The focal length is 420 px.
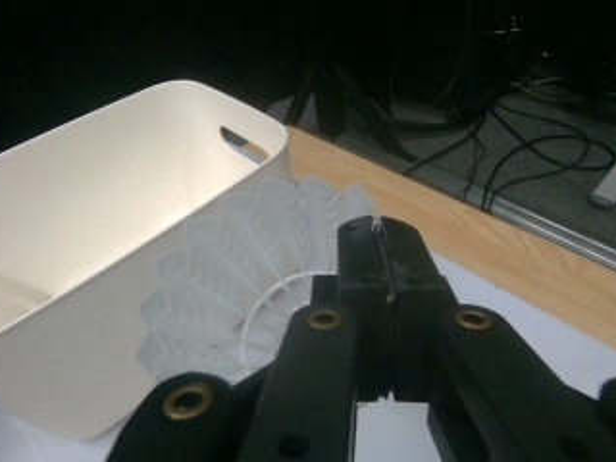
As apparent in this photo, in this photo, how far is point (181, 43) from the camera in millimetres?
1273

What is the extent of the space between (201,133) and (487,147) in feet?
4.46

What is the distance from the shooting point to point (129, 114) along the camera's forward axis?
390 millimetres

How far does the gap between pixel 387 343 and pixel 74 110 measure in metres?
1.32

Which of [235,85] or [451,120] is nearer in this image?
[235,85]

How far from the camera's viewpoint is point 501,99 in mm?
1722

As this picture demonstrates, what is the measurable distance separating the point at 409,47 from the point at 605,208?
32.27 inches

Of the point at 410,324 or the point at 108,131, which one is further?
the point at 108,131

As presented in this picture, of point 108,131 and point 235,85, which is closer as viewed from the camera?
point 108,131

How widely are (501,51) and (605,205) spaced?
0.74 meters

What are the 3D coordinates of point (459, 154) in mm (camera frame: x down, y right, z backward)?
(-281, 560, -1512)

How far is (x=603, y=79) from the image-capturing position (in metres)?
1.35

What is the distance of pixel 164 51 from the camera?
4.113 feet

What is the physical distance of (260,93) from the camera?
1.53 m

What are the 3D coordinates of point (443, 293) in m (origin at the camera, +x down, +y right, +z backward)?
(0.012, 0.026, -0.078)

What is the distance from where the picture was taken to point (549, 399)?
0.05 meters

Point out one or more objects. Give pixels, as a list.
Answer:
- shuttlecock (243, 280)

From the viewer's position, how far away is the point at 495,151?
4.922ft
